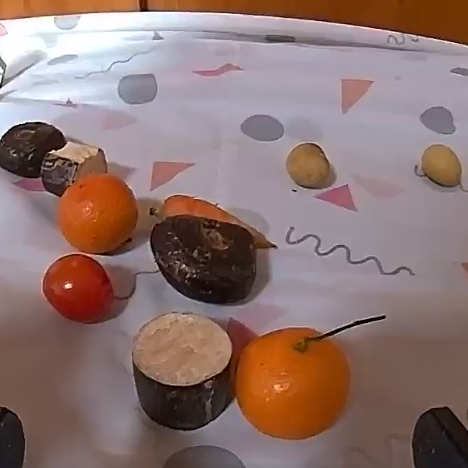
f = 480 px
If the red tomato at (x=78, y=288) were exchanged with the carrot, would the red tomato at (x=78, y=288) have to travel rightward in the camera's view?
[a] no
[b] yes
[b] yes
With x increasing to the right across the image, is the x-coordinate of the red tomato at (x=78, y=288) greater than that of the carrot?
[a] no
[b] yes
[a] no
